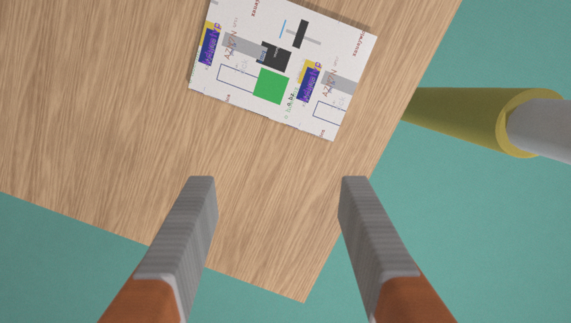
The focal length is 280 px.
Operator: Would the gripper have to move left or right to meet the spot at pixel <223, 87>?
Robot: Left.
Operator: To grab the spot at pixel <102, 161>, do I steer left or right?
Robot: Left.
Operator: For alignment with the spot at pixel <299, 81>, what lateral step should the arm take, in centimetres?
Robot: Right by 2.6 centimetres.
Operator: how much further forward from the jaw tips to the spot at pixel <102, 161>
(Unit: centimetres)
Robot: 28.7 centimetres.
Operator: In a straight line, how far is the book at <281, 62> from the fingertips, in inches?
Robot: 11.2 inches.
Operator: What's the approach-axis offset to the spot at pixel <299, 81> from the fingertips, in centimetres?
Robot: 27.9 centimetres.
